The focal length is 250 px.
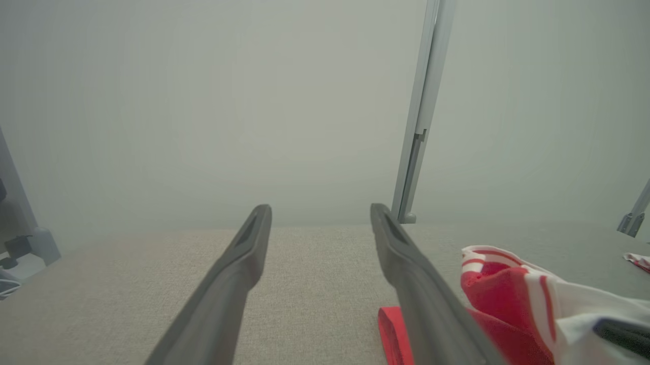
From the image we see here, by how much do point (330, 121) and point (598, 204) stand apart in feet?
3.482

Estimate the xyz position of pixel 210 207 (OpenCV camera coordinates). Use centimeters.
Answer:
(-30.4, 3.4, 65.3)

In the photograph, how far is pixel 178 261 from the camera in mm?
327

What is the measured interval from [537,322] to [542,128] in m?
0.820

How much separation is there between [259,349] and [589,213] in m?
1.248

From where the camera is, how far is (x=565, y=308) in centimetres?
14.4

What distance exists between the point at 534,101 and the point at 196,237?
0.925m

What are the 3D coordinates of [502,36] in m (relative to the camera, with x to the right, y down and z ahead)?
(0.455, -0.408, 0.617)

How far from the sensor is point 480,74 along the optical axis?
64.8cm

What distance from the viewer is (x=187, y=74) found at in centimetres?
53.1

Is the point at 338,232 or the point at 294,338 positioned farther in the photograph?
the point at 338,232

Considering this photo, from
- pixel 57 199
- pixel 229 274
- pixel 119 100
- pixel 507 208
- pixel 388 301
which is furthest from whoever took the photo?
pixel 507 208

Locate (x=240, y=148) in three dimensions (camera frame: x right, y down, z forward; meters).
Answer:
(-0.210, -0.113, 0.613)

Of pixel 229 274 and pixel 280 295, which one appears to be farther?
pixel 280 295

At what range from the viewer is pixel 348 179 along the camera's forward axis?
69.6 cm

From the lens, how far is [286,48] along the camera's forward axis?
55.1 centimetres

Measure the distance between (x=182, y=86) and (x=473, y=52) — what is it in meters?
0.712

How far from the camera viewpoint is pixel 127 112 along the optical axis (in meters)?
0.535

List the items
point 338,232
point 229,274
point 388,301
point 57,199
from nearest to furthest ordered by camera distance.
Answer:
point 229,274
point 388,301
point 338,232
point 57,199

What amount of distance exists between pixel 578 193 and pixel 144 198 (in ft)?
4.505

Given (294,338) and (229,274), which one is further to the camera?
(294,338)

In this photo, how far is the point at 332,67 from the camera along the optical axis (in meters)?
0.583

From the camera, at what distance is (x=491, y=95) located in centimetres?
67.3
